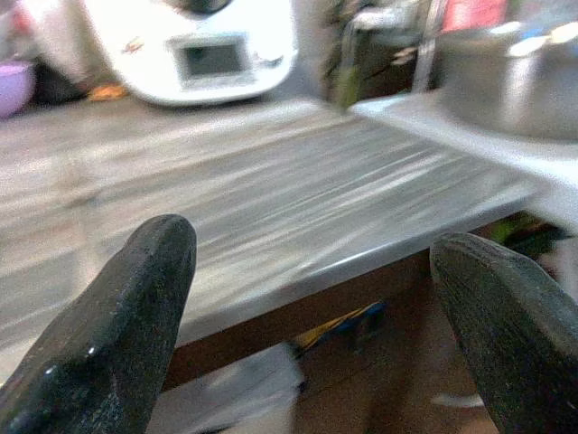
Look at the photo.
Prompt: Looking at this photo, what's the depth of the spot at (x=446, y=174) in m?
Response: 0.327

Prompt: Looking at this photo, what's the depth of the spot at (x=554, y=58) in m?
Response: 0.342

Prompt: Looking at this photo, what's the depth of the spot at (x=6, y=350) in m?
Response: 0.186

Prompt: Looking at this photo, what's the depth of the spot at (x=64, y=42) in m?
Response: 0.627

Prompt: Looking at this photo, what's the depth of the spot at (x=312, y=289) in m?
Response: 0.226

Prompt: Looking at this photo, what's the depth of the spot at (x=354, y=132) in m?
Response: 0.438

